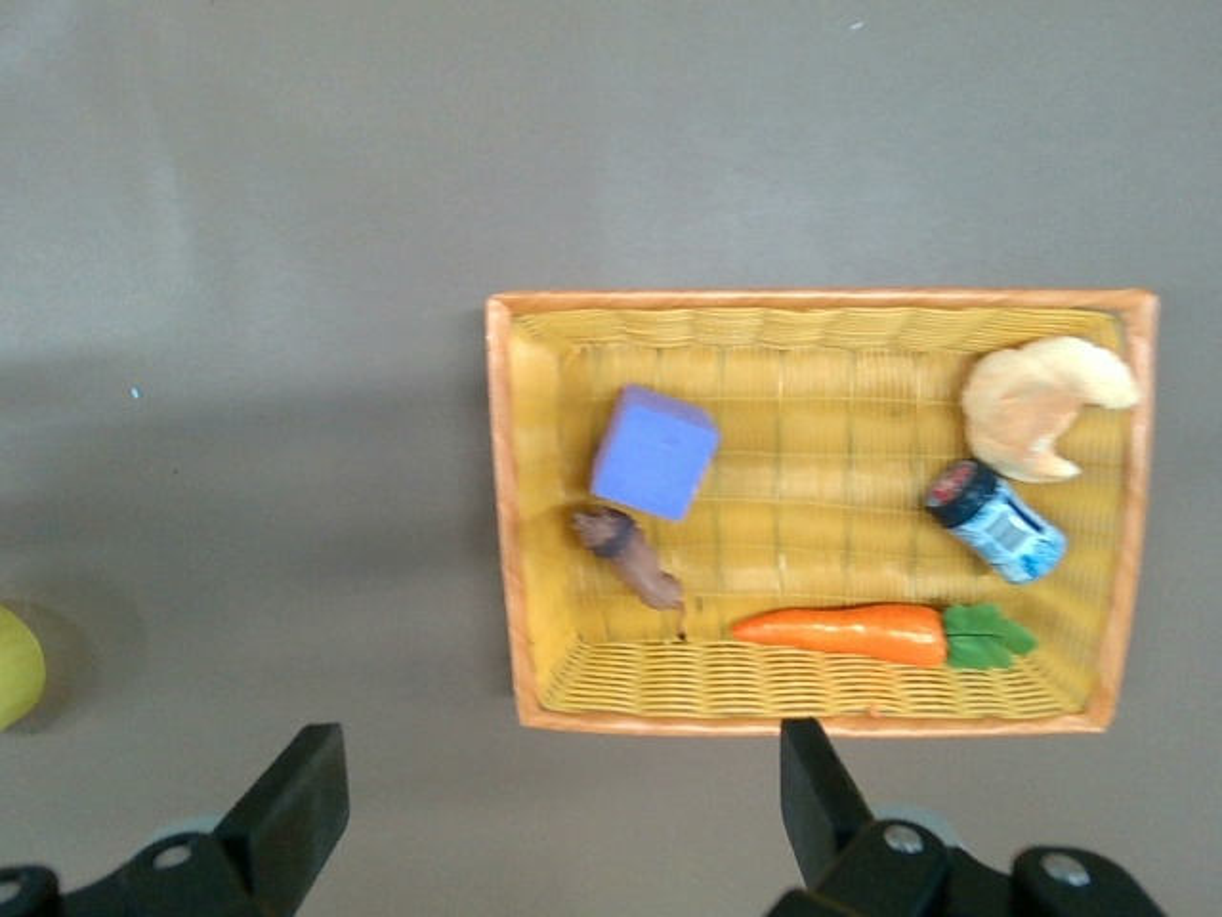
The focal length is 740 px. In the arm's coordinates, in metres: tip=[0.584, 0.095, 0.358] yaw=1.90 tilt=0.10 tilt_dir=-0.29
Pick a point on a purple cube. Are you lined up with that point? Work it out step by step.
Purple cube: pixel (659, 444)
Where the gripper would land: (621, 464)
Error right in the image ≈ 0.023 m
Error up in the image ≈ 0.012 m
Image right, in the arm's axes = (cos(yaw), sin(yaw)) = (cos(1.90), sin(1.90)) = (-0.323, 0.946)
Image up, in the arm's axes = (-sin(yaw), cos(yaw)) = (-0.946, -0.323)
Move = error right · image right + error up · image up = 0.023 · (-0.323, 0.946) + 0.012 · (-0.946, -0.323) = (-0.019, 0.018) m
New position = tip + move = (0.584, 0.095) + (-0.019, 0.018) = (0.565, 0.113) m
Distance to move = √((-0.019)² + 0.018²) = 0.026 m
Lined up (within 0.02 m)? 0.026 ≥ 0.02, so no
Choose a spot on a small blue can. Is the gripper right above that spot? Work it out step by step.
Small blue can: pixel (978, 507)
Where the gripper would land: (621, 464)
Error right in the image ≈ 0.228 m
Error up in the image ≈ -0.035 m
Image right, in the arm's axes = (cos(yaw), sin(yaw)) = (cos(1.90), sin(1.90)) = (-0.323, 0.946)
Image up, in the arm's axes = (-sin(yaw), cos(yaw)) = (-0.946, -0.323)
Move = error right · image right + error up · image up = 0.228 · (-0.323, 0.946) + (-0.035) · (-0.946, -0.323) = (-0.041, 0.227) m
New position = tip + move = (0.584, 0.095) + (-0.041, 0.227) = (0.543, 0.322) m
Distance to move = √((-0.041)² + 0.227²) = 0.231 m
Lined up (within 0.02 m)? 0.231 ≥ 0.02, so no
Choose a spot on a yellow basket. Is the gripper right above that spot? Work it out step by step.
Yellow basket: pixel (829, 386)
Where the gripper would land: (621, 464)
Error right in the image ≈ 0.138 m
Error up in the image ≈ 0.039 m
Image right, in the arm's axes = (cos(yaw), sin(yaw)) = (cos(1.90), sin(1.90)) = (-0.323, 0.946)
Image up, in the arm's axes = (-sin(yaw), cos(yaw)) = (-0.946, -0.323)
Move = error right · image right + error up · image up = 0.138 · (-0.323, 0.946) + 0.039 · (-0.946, -0.323) = (-0.081, 0.118) m
New position = tip + move = (0.584, 0.095) + (-0.081, 0.118) = (0.503, 0.213) m
Distance to move = √((-0.081)² + 0.118²) = 0.143 m
Lined up (within 0.02 m)? 0.143 ≥ 0.02, so no
